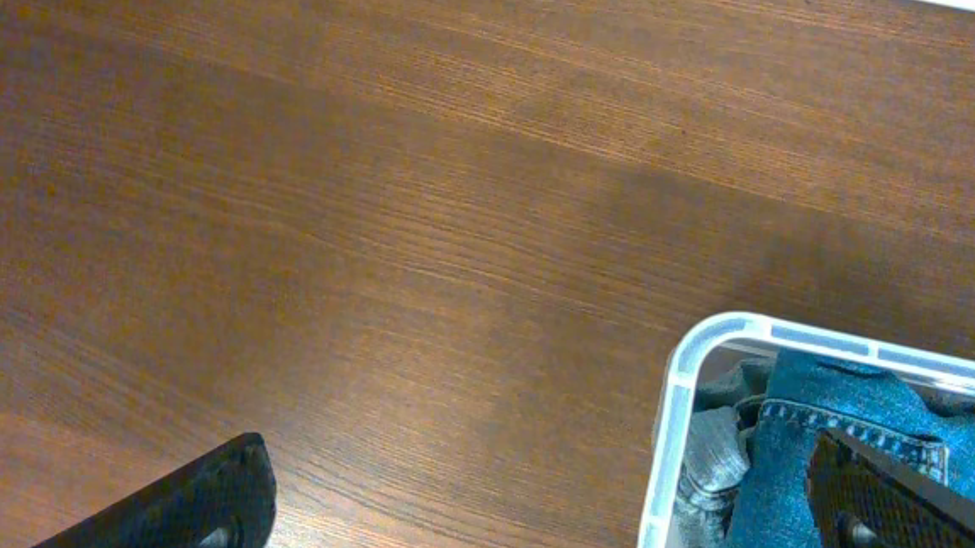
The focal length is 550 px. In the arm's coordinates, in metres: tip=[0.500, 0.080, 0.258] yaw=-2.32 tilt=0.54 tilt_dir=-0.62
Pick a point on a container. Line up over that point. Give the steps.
Container: pixel (736, 335)
Where the gripper would land: (573, 351)
Error right in the image ≈ 0.069 m
Error up in the image ≈ 0.017 m
Image right, in the arm's axes = (cos(yaw), sin(yaw)) = (cos(-2.32), sin(-2.32)) = (-0.681, -0.732)
Image up, in the arm's axes = (-sin(yaw), cos(yaw)) = (0.732, -0.681)
Move = error right × image right + error up × image up = 0.069 × (-0.681, -0.732) + 0.017 × (0.732, -0.681) = (-0.035, -0.062) m
Goal = tip + move = (0.500, 0.080) + (-0.035, -0.062) = (0.465, 0.018) m
Distance to move = √((-0.035)² + (-0.062)²) = 0.071 m
Lined up before the move (within 0.02 m)? 0.071 ≥ 0.02, so no
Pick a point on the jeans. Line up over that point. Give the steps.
Jeans: pixel (970, 445)
Where the gripper would land: (573, 351)
Error right in the image ≈ 0.167 m
Error up in the image ≈ -0.027 m
Image right, in the arm's axes = (cos(yaw), sin(yaw)) = (cos(-2.32), sin(-2.32)) = (-0.681, -0.732)
Image up, in the arm's axes = (-sin(yaw), cos(yaw)) = (0.732, -0.681)
Move = error right × image right + error up × image up = 0.167 × (-0.681, -0.732) + (-0.027) × (0.732, -0.681) = (-0.133, -0.104) m
Goal = tip + move = (0.500, 0.080) + (-0.133, -0.104) = (0.367, -0.024) m
Distance to move = √((-0.133)² + (-0.104)²) = 0.169 m
Lined up before the move (within 0.02 m)? 0.169 ≥ 0.02, so no
